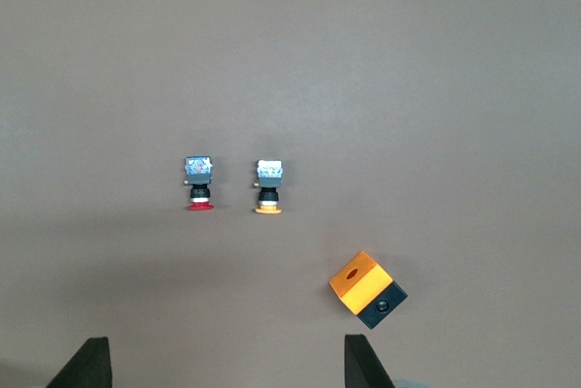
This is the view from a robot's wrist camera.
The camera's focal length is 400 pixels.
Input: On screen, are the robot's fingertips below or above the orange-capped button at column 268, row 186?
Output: Below.
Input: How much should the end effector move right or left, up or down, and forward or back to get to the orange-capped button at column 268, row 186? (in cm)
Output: 3.5 cm to the right, 2.8 cm up and 41.4 cm forward.
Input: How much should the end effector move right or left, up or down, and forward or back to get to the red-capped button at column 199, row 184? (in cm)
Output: 6.3 cm to the left, 3.2 cm up and 41.2 cm forward.
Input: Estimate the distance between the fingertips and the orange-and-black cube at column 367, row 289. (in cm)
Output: 42.0 cm.
